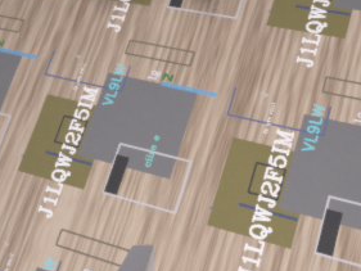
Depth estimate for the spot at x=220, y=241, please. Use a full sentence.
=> The range from the camera to the spot at x=220, y=241 is 0.377 metres.
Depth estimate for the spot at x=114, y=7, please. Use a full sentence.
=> The range from the camera to the spot at x=114, y=7 is 0.491 metres.
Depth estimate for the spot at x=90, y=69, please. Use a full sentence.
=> The range from the camera to the spot at x=90, y=69 is 0.473 metres.
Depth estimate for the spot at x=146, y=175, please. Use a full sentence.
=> The range from the camera to the spot at x=146, y=175 is 0.417 metres.
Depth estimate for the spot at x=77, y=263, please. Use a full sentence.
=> The range from the camera to the spot at x=77, y=263 is 0.406 metres.
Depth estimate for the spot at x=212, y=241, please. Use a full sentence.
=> The range from the camera to the spot at x=212, y=241 is 0.379 metres.
